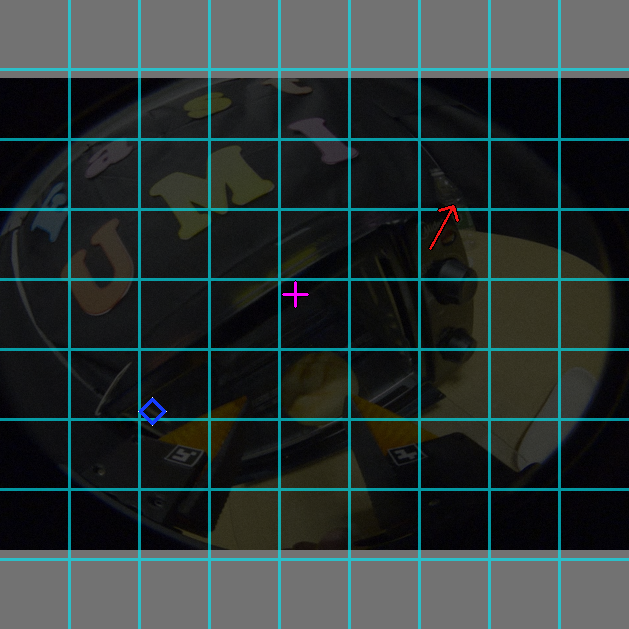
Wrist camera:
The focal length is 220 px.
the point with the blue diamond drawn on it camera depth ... 5 inches.
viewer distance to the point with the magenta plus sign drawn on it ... 4 inches.
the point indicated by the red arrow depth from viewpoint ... 12 inches.
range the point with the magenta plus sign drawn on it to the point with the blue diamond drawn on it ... 7 inches.
